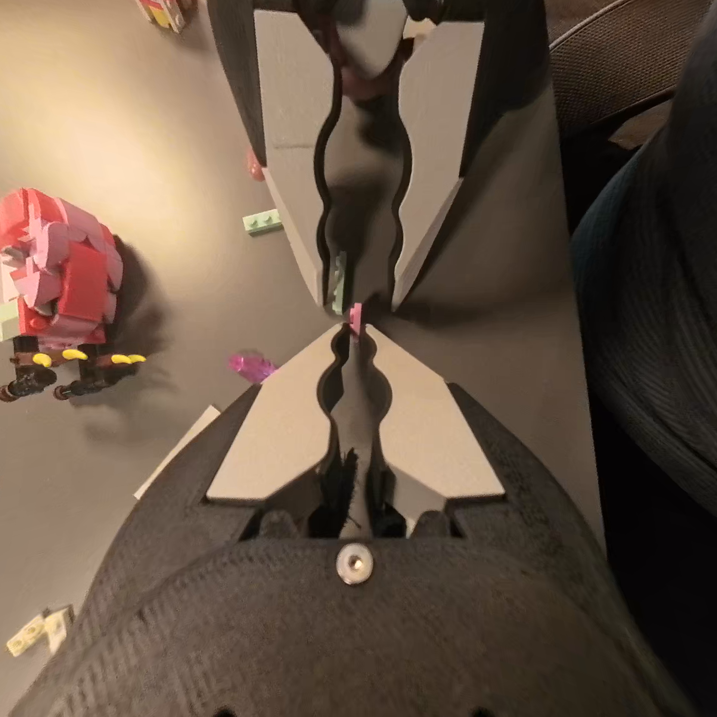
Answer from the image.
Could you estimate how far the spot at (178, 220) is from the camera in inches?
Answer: 7 inches
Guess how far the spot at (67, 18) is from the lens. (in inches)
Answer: 7 inches
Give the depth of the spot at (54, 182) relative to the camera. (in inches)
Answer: 7 inches
